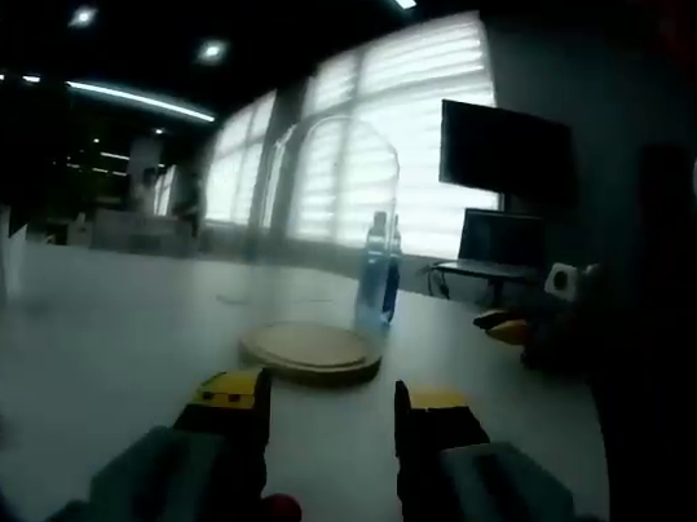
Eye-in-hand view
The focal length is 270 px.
[INFO] point (215, 386) depth from viewpoint (mm): 89
[INFO] depth of point (367, 399) (mm): 230
[INFO] point (140, 191) distance from viewpoint (mm): 3240
[INFO] point (281, 362) z distance from camera (mm): 254
